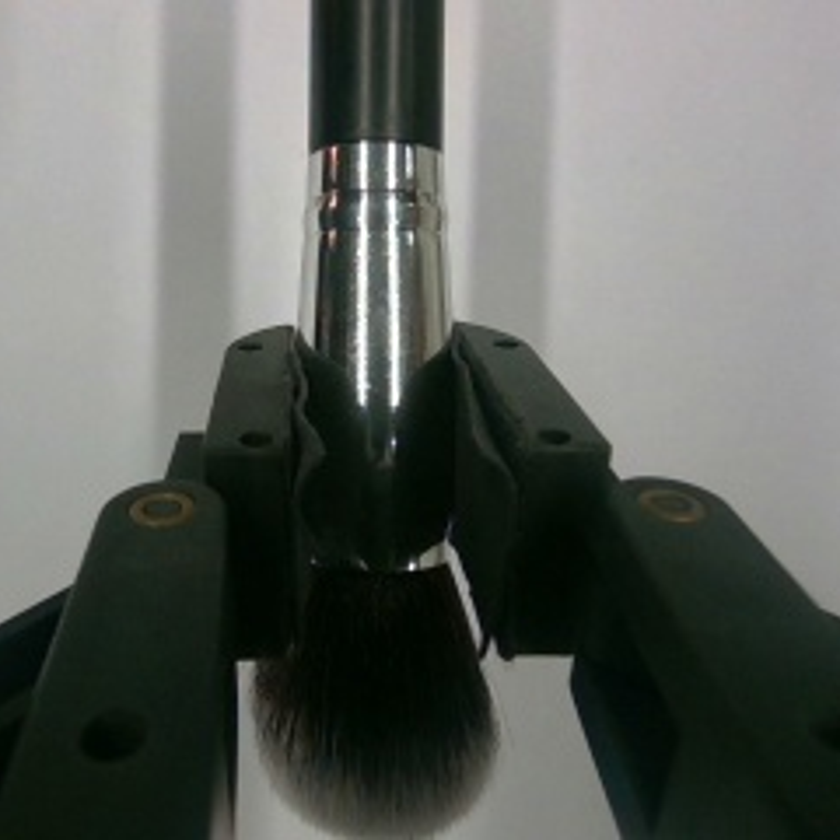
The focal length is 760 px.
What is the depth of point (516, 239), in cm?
18.7
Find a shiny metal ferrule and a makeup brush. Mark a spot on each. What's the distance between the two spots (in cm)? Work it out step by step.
Shiny metal ferrule: pixel (376, 316), depth ≈ 8.7 cm
Makeup brush: pixel (376, 729), depth ≈ 8.6 cm
Difference across the image ≈ 4.7 cm
Depth difference = 8.7 - 8.6 = 0.1 cm
Total distance = sqrt(difference across the image^2 + depth difference^2) = sqrt(4.7^2 + 0.1^2) = 4.7 cm
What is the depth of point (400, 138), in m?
0.083
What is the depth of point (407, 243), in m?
0.085
